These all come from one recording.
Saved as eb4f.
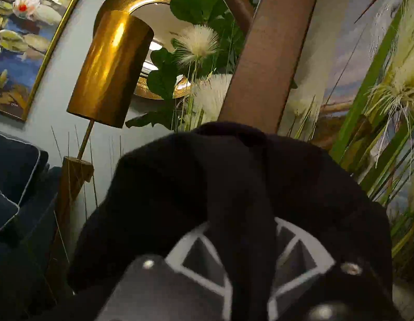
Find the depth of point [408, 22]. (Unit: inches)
approx. 6.2 inches
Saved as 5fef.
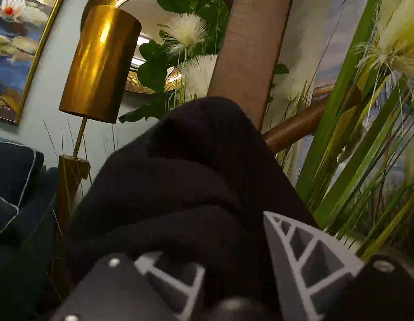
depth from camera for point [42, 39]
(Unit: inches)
approx. 52.8 inches
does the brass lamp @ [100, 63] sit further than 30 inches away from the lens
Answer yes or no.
yes
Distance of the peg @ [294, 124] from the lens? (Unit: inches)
approx. 9.7 inches
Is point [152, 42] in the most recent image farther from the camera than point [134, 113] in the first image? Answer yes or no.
no
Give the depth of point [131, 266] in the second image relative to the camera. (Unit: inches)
approx. 3.0 inches
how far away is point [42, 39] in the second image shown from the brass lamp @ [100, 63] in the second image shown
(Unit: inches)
approx. 29.4 inches
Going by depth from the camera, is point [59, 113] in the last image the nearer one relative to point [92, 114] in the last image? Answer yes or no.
no
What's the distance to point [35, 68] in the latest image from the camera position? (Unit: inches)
approx. 53.7 inches
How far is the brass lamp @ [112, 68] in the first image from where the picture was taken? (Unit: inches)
approx. 36.9 inches
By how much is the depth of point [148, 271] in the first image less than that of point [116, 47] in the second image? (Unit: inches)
33.9 inches
